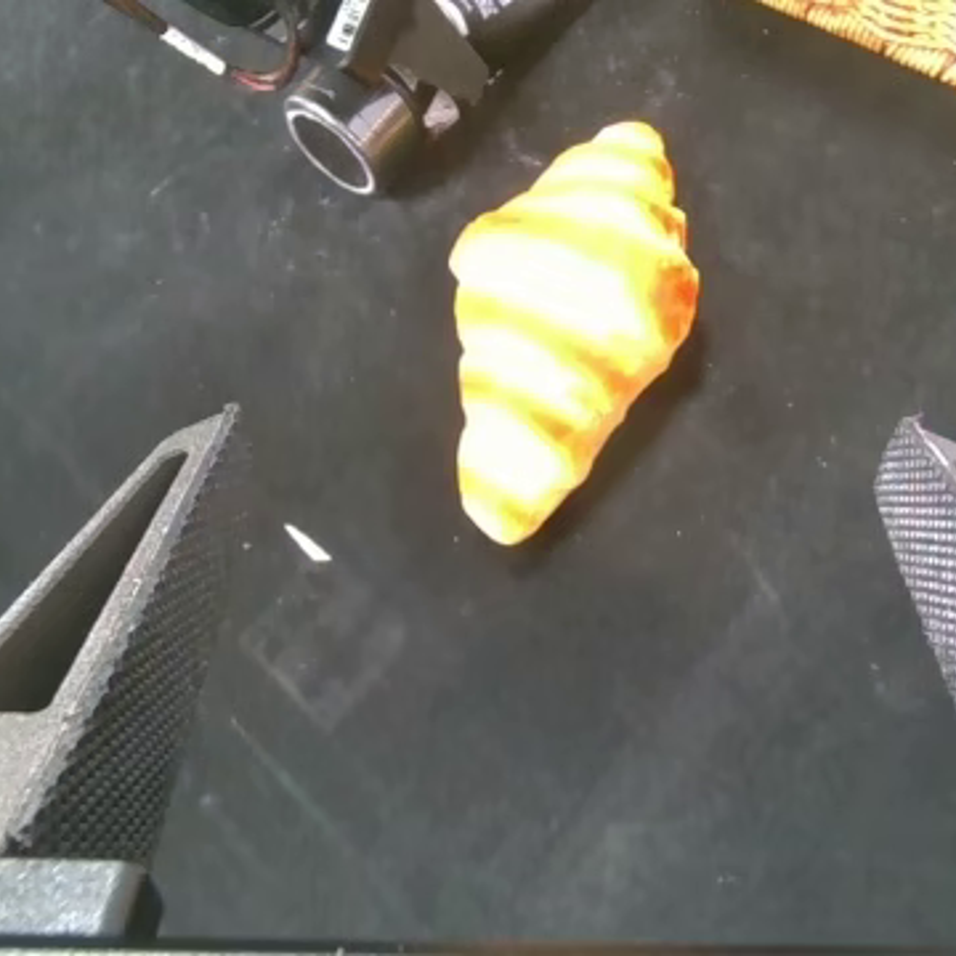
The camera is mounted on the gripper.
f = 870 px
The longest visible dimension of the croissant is 4.6 inches.
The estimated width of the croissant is 3.0 inches.
